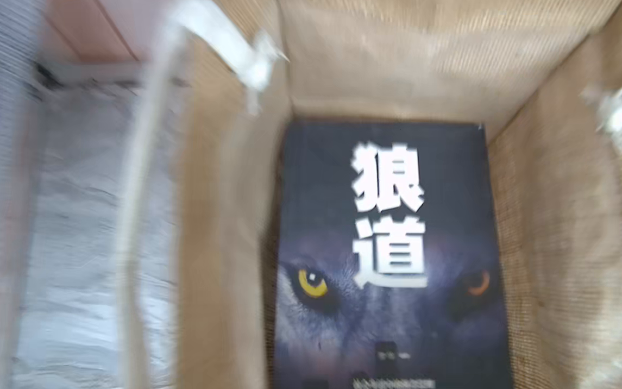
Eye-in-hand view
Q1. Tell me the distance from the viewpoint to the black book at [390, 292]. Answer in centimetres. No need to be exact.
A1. 23

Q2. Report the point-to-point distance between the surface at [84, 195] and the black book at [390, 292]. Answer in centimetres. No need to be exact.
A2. 30

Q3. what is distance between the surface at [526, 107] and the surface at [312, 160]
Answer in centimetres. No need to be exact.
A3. 15

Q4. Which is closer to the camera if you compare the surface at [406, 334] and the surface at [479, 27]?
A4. surface at [479, 27]

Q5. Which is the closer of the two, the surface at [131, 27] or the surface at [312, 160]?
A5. surface at [312, 160]

